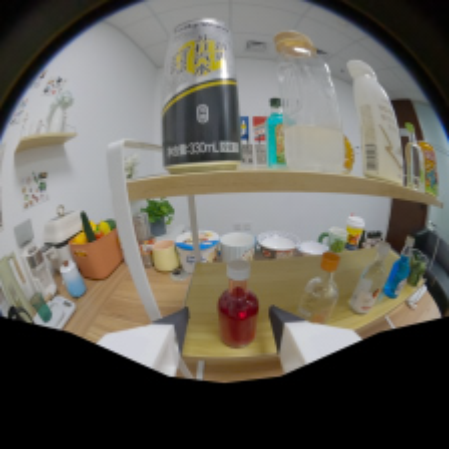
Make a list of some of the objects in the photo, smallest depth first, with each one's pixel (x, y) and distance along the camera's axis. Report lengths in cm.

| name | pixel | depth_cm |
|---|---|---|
| red liquid bottle | [237, 307] | 13.2 |
| clear bottle with orange cap | [319, 297] | 13.4 |
| clear glass bottle | [273, 127] | 19.2 |
| orange basket | [97, 259] | 46.2 |
| yellow cup | [165, 257] | 54.3 |
| yellow cup | [353, 235] | 56.5 |
| white bowl | [309, 247] | 60.2 |
| green potted plant | [161, 213] | 126.5 |

